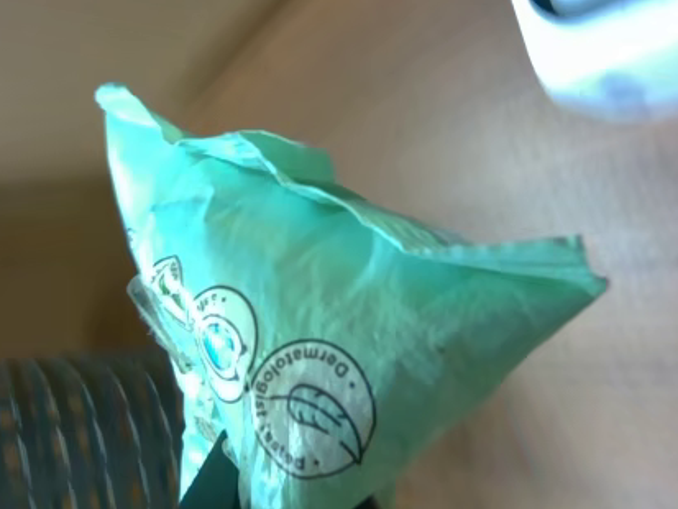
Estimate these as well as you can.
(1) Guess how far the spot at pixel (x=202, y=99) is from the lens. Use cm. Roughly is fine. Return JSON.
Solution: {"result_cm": 56}
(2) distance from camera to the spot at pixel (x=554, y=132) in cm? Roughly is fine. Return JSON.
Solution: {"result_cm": 26}
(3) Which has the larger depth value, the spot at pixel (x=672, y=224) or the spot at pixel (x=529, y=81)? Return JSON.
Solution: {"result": "spot at pixel (x=529, y=81)"}
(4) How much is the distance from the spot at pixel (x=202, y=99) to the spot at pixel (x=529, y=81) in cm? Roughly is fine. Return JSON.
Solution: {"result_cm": 39}
